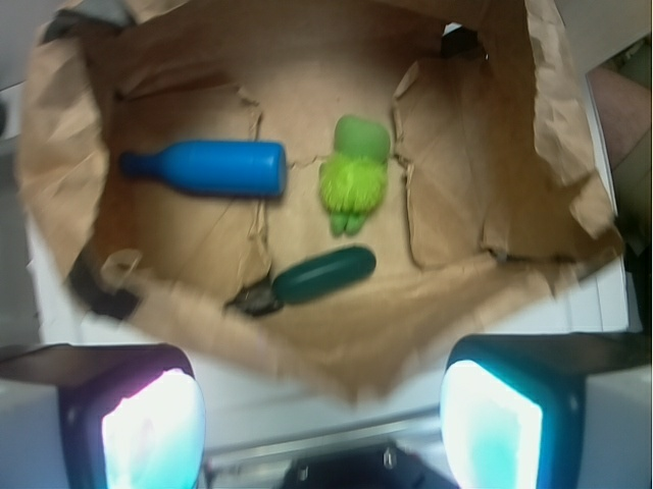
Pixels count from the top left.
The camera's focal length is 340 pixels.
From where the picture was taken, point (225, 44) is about 0.224 meters away.
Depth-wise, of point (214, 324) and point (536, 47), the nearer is point (214, 324).
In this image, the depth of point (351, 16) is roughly 0.221 meters.
